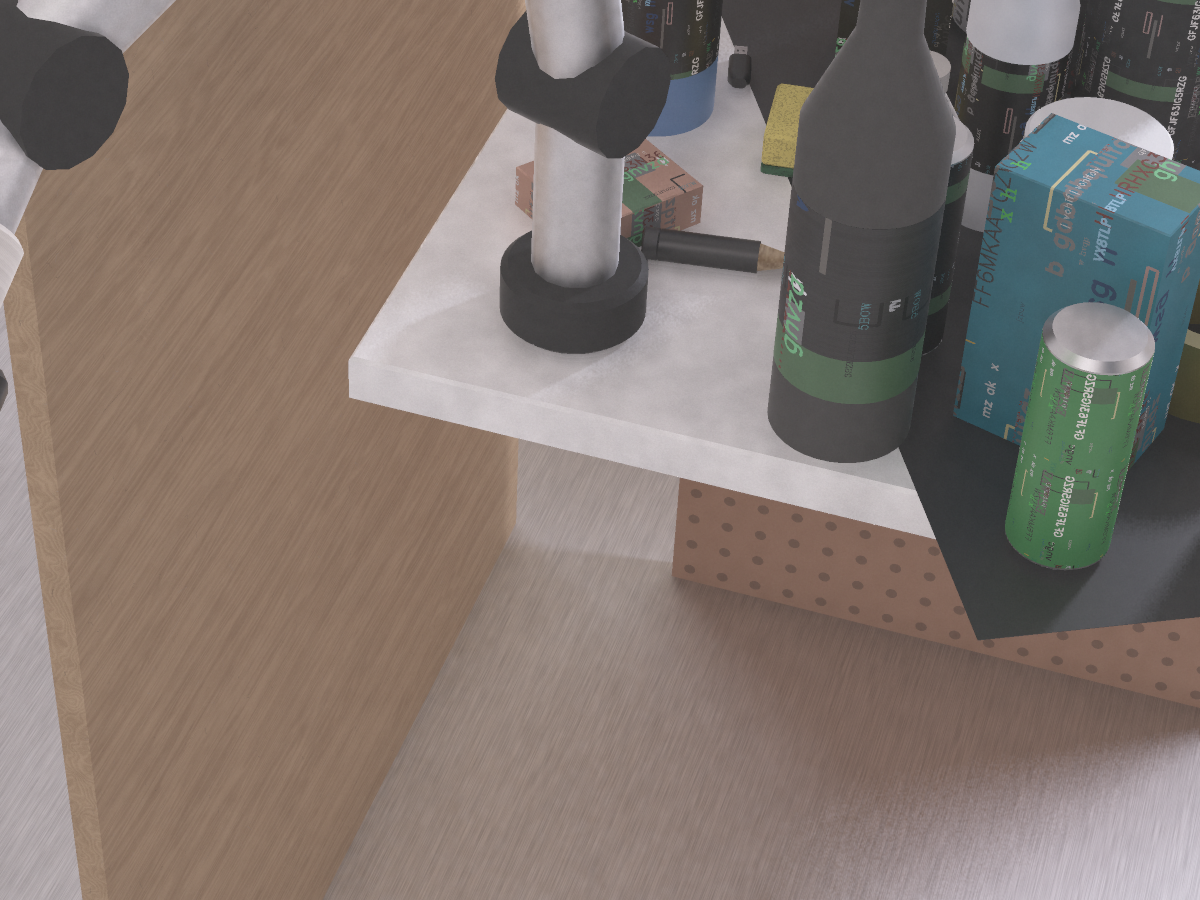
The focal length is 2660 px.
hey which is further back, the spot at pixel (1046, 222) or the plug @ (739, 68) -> the plug @ (739, 68)
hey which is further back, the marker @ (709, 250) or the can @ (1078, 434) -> the marker
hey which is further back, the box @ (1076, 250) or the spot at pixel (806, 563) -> the spot at pixel (806, 563)
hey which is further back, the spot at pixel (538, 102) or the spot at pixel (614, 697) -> the spot at pixel (614, 697)
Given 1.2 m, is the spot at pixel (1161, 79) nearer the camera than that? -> no
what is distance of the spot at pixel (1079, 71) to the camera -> around 1.52 m
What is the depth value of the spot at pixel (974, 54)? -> around 1.48 m
